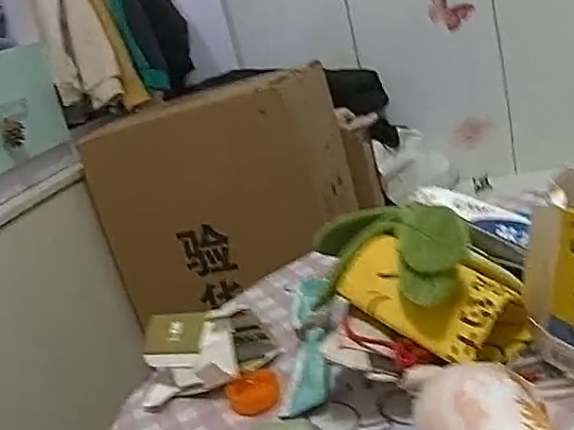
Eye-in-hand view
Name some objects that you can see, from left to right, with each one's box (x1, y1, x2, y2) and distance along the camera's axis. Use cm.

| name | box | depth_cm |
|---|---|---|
| large brown cardboard box | [78, 63, 357, 325] | 101.8 |
| orange round object | [224, 369, 281, 417] | 32.5 |
| green plush toy | [315, 204, 521, 308] | 27.3 |
| white plastic bag | [374, 126, 461, 204] | 142.2 |

